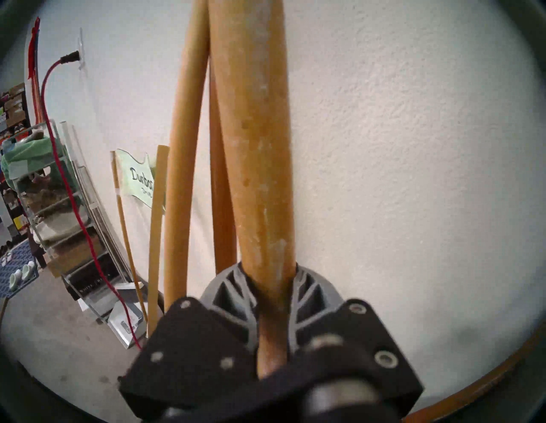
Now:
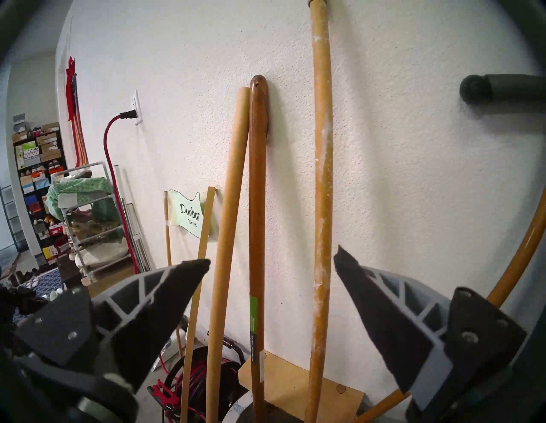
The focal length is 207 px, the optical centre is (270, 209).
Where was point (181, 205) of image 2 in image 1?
[131, 169]
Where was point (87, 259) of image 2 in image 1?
[45, 233]
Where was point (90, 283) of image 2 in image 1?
[50, 260]
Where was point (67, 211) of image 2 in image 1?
[18, 182]
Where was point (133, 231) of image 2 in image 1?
[89, 199]
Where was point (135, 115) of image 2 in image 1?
[77, 57]
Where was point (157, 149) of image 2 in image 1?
[100, 97]
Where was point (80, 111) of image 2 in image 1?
[38, 68]
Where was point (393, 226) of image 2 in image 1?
[429, 219]
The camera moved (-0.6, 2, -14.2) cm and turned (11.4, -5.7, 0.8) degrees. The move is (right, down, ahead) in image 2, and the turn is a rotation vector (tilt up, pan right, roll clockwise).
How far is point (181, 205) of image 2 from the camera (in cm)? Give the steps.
Match in image 1: (131, 169)
Lens distortion: too large to triangulate
Depth ≈ 68.0 cm
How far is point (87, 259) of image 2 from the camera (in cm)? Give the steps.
Match in image 1: (45, 233)
Lens distortion: too large to triangulate
Depth ≈ 100.0 cm
